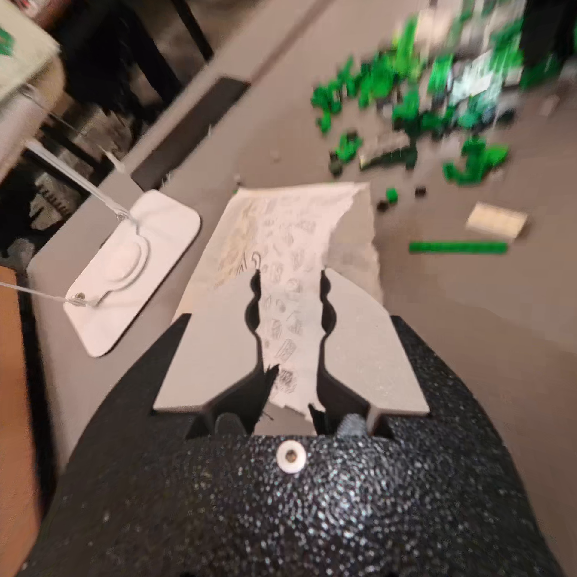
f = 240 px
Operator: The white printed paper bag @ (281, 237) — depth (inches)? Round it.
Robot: 9 in.
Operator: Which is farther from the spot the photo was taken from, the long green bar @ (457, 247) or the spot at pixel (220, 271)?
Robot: The spot at pixel (220, 271).
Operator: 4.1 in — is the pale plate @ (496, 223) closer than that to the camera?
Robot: No.
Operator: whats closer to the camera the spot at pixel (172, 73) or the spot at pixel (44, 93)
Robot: The spot at pixel (44, 93).
